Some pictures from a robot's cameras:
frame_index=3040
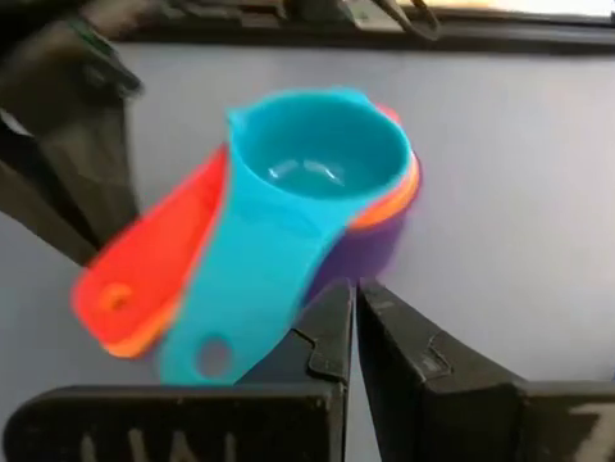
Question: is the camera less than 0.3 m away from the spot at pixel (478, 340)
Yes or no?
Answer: Yes

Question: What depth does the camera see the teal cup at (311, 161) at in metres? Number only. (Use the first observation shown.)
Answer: 0.190

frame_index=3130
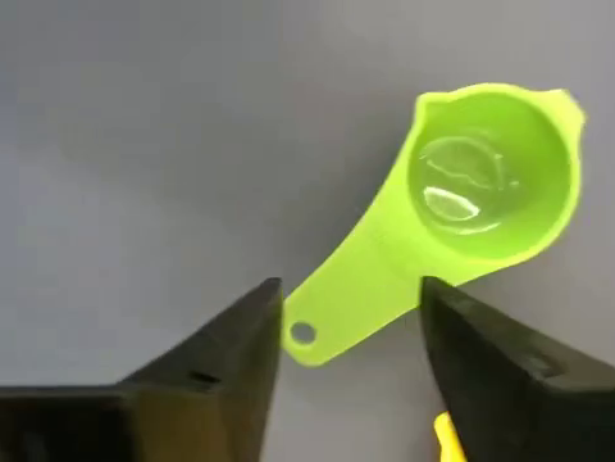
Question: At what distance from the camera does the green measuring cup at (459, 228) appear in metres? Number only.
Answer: 0.175

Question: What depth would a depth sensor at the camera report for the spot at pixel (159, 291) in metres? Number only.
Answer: 0.202

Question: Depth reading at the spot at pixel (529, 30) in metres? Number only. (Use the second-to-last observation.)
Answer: 0.396

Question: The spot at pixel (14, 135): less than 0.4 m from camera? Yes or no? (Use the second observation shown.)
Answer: Yes

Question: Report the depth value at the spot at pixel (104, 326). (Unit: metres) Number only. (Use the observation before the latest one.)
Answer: 0.130

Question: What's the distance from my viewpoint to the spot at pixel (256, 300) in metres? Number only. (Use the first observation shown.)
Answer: 0.126

